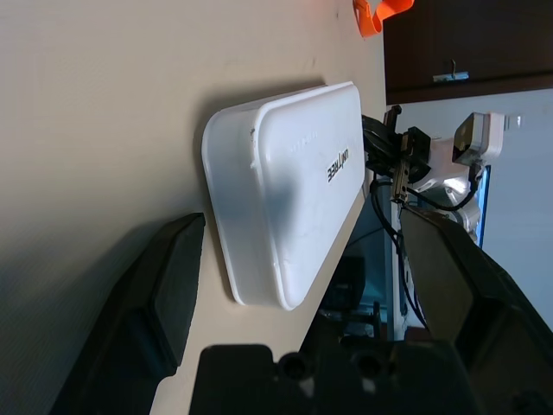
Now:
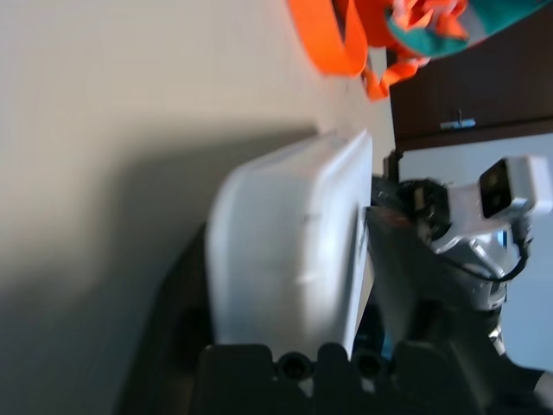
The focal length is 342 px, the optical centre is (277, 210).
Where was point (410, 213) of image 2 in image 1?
[397, 154]
